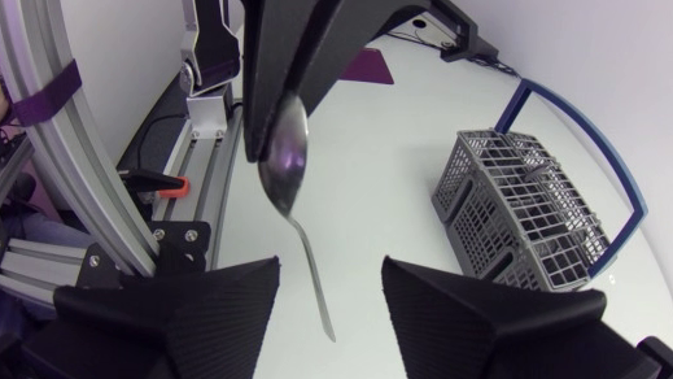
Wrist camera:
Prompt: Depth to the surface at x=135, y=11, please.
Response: That's 129.2cm.

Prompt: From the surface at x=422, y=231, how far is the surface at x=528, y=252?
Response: Around 16.4cm.

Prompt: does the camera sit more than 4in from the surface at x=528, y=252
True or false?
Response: true

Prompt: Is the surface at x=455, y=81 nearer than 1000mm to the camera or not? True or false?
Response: true

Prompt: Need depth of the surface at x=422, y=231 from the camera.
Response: I'd estimate 37.2cm.

